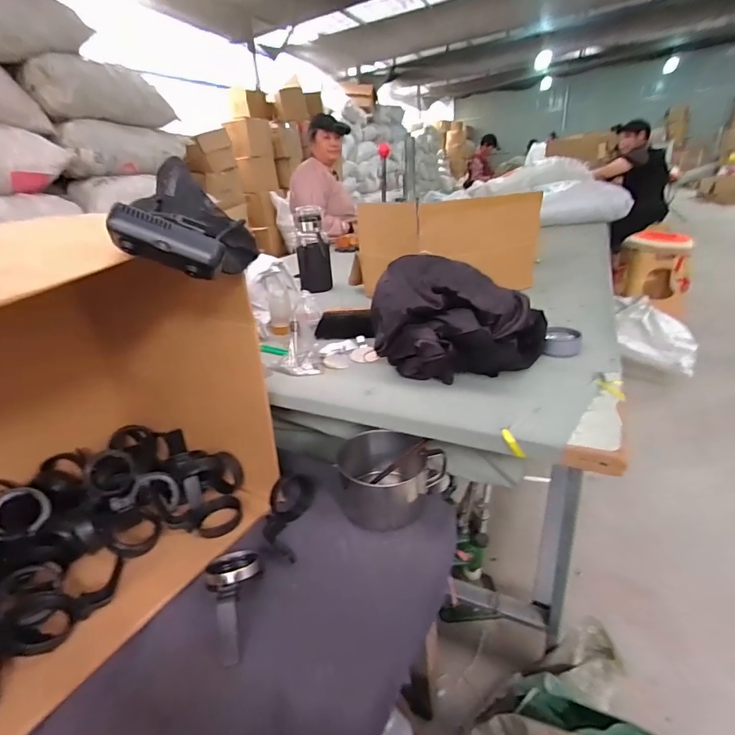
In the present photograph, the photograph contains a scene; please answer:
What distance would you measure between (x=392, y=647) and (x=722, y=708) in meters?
0.872

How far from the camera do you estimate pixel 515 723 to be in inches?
22.08

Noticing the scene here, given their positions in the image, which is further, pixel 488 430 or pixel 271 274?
pixel 271 274

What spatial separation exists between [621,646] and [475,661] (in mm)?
408

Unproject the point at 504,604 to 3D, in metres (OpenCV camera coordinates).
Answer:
(0.274, 0.473, 0.844)

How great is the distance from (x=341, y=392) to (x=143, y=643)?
15.14 inches

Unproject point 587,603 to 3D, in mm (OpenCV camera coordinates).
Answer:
(575, 618, 1107)

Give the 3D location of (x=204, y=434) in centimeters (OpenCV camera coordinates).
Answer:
(-27.9, 11.5, 72.4)

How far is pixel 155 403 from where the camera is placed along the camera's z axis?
751mm

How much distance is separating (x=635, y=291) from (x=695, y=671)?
1.689 metres

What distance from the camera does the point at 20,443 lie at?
696 millimetres

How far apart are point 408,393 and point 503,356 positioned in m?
0.139

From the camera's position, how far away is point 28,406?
699mm

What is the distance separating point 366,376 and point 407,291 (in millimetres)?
147

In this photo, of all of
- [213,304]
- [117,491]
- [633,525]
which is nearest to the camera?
[213,304]

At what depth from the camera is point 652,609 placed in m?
1.038

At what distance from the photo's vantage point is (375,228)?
0.947 metres

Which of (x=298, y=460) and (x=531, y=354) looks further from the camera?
(x=298, y=460)

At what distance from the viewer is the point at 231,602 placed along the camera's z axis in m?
0.480

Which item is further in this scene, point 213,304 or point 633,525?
point 633,525

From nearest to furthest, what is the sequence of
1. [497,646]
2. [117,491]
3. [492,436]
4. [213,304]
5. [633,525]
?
[492,436]
[213,304]
[117,491]
[497,646]
[633,525]

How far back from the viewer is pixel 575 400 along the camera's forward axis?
0.762 m

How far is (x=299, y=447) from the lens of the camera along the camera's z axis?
3.044 ft
